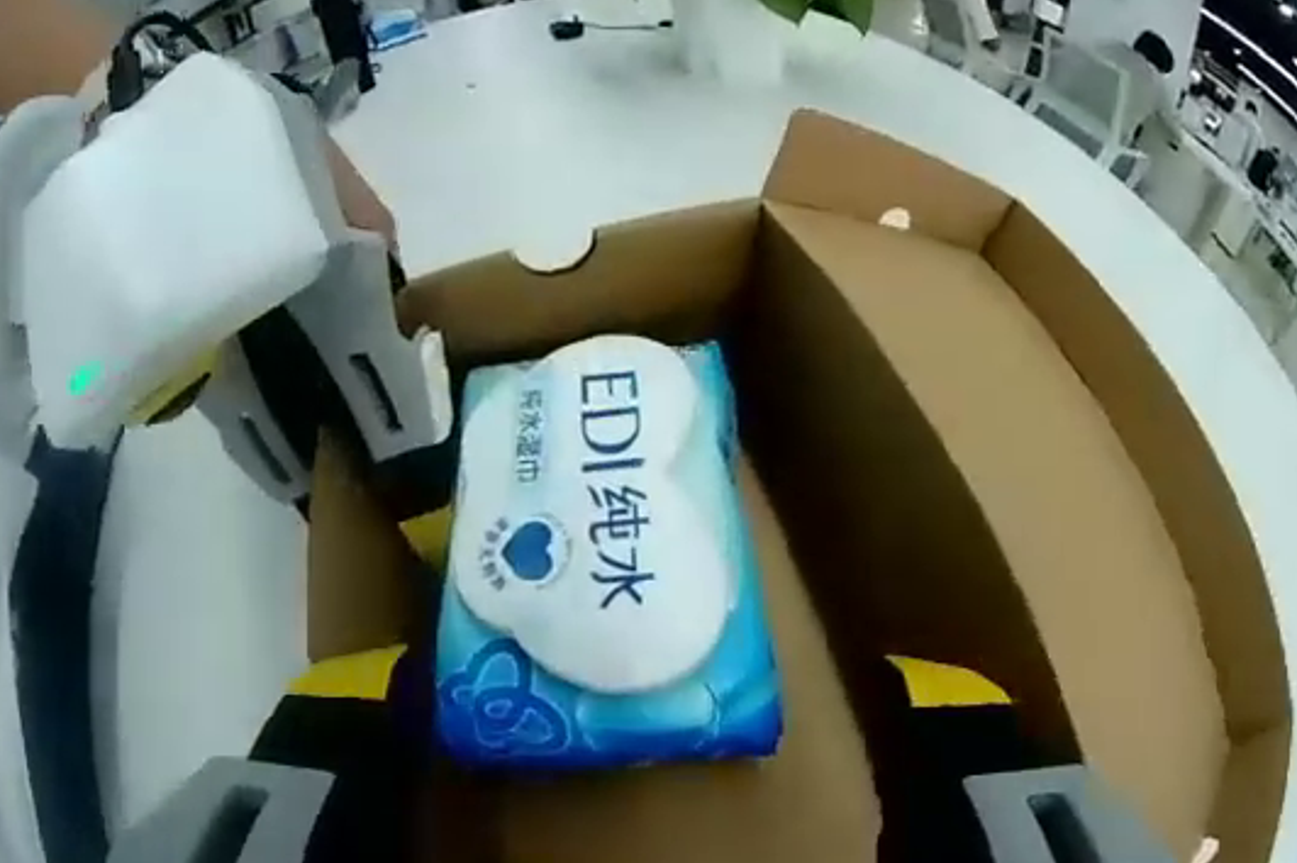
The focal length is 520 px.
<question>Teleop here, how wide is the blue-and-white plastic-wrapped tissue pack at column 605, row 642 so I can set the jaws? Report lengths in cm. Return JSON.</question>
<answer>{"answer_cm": 8.1}</answer>
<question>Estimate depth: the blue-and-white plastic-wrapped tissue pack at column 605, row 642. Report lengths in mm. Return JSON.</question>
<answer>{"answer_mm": 118}</answer>
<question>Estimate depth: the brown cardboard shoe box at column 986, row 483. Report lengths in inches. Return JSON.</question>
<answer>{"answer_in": 4.0}</answer>
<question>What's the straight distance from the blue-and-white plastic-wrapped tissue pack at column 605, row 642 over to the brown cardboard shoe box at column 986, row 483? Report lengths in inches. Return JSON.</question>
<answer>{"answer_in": 4.0}</answer>
